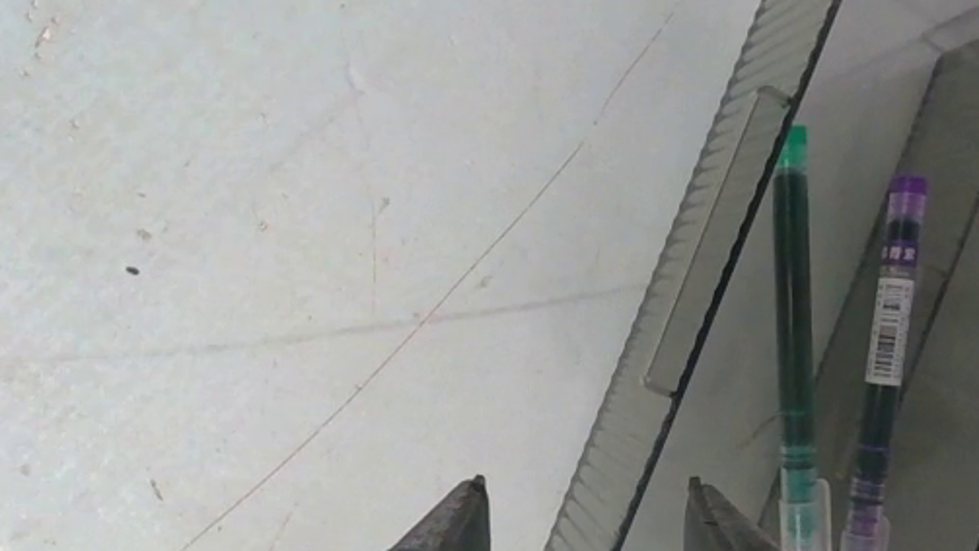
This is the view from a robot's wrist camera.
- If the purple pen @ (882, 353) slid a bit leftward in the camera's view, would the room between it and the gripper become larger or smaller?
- smaller
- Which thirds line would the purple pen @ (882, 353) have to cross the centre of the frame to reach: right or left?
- left
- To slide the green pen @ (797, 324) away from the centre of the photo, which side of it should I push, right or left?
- left
